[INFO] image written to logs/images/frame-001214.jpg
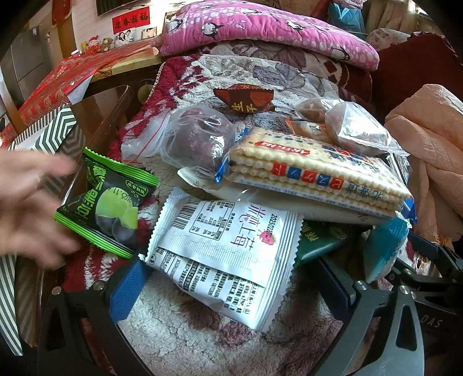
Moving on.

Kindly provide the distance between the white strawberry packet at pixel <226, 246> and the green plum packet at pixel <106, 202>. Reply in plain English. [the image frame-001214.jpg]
Roughly 75 mm in a straight line.
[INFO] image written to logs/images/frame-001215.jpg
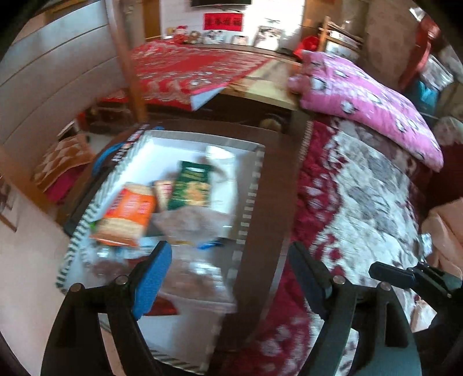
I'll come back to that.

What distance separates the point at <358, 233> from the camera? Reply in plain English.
Looks like 244 mm.
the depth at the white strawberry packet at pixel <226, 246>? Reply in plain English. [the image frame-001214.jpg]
Estimated at 80 mm.
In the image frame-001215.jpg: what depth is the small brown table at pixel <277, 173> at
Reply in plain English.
303 mm, roughly.
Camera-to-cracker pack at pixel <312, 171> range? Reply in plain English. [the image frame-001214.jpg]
Somewhere near 80 mm.
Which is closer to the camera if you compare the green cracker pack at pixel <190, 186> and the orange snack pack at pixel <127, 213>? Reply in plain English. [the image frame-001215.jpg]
Pretty sure it's the orange snack pack.
